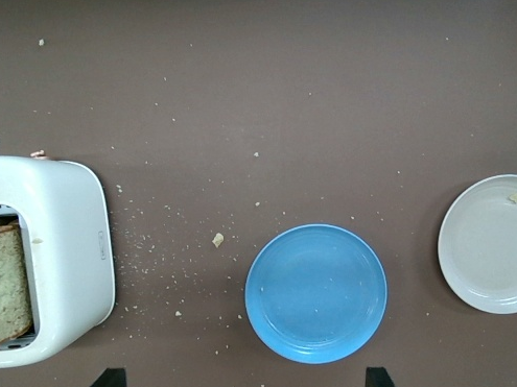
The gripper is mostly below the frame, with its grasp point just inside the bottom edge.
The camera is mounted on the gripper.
[INFO] gripper lateral delta to the toaster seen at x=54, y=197: left by 22.2 centimetres
[INFO] end effector approach offset of the toaster: 26.9 centimetres
[INFO] the blue plate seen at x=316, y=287 left/right of gripper: right
[INFO] wrist image vertical delta from the gripper's centerline to the toaster: up by 6.7 centimetres
[INFO] fingertips to the blue plate along approach axis: 40.9 centimetres
